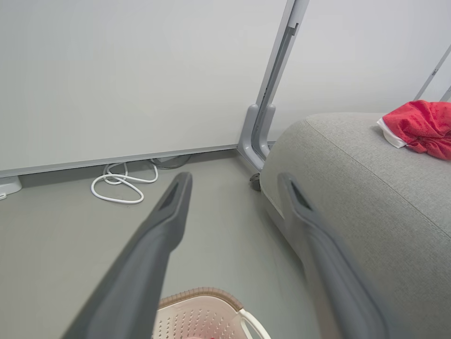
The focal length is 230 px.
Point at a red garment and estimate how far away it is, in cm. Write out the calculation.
Location: (431, 129)
Endpoints: (424, 153), (438, 101)
Span in the image = √((438 − 424)² + (153 − 101)²) = 54 px
True span ≈ 10.6 cm
Depth = focal length × true span ÷ span in the image = 230 × 10.6 ÷ 54 = 45.1 cm
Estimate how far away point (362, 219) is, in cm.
38.6
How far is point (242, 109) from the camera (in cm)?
76.7
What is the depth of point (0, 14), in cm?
36.3
